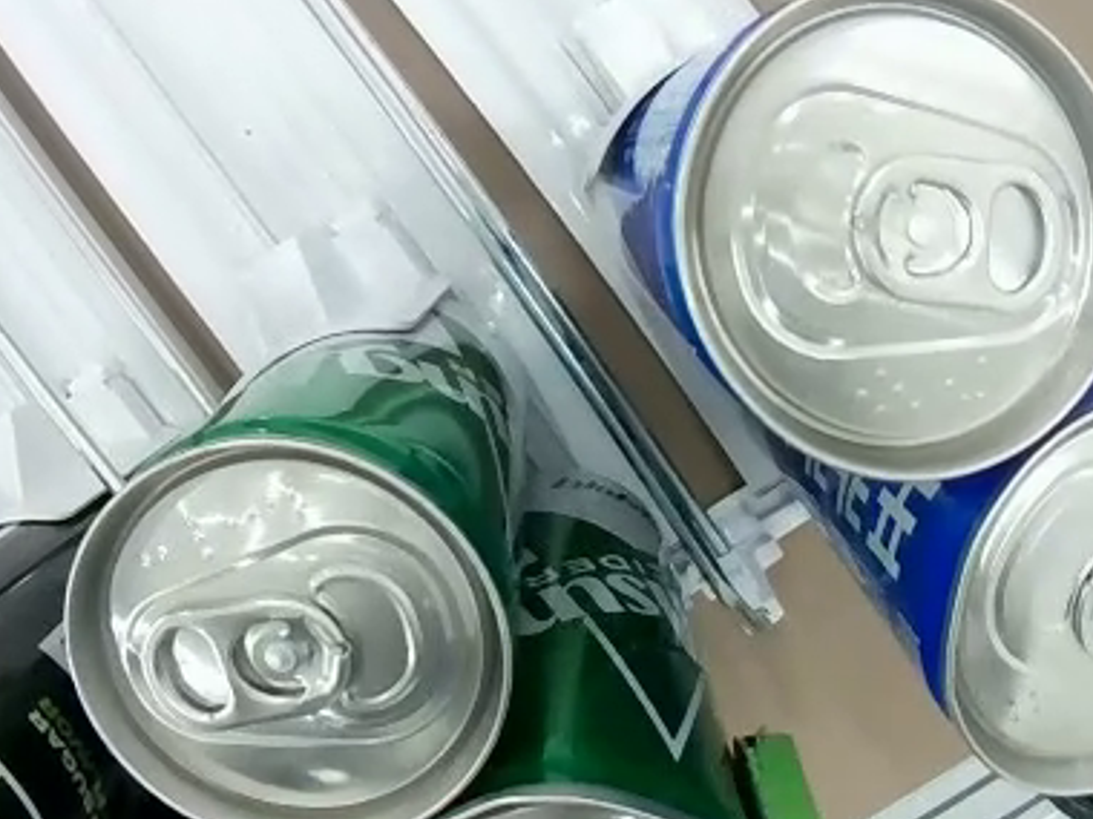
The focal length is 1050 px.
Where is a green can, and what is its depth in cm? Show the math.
Position in the image: (291, 636)
Endpoints: (77, 571), (508, 589)
Size in the image = √((508 - 77)² + (589 - 571)²) = 431 px
Physical size ≈ 4.8 cm
Depth = focal length × physical size / size in the image = 1050 × 4.8 / 431 = 11.7 cm
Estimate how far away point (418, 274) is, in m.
0.230
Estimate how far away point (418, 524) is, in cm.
10.9
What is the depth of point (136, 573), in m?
0.114
